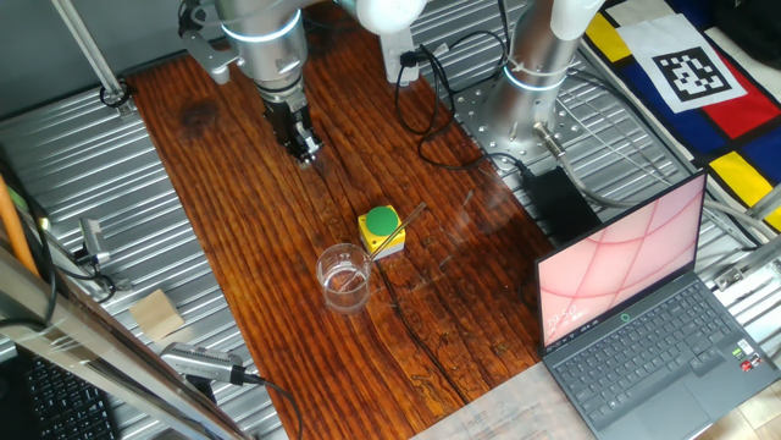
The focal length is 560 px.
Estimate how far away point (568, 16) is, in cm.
90.8
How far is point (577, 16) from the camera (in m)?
0.917
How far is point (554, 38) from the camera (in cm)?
96.5
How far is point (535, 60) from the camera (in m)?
1.020
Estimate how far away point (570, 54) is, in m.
1.016
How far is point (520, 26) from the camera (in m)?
1.008
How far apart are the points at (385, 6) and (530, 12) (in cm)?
45.3
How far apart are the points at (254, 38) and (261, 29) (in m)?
0.028
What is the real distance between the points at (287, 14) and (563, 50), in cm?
53.7
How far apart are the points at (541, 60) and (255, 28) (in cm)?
55.7
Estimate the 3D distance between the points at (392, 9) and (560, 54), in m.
0.489
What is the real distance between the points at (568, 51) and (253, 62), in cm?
57.7
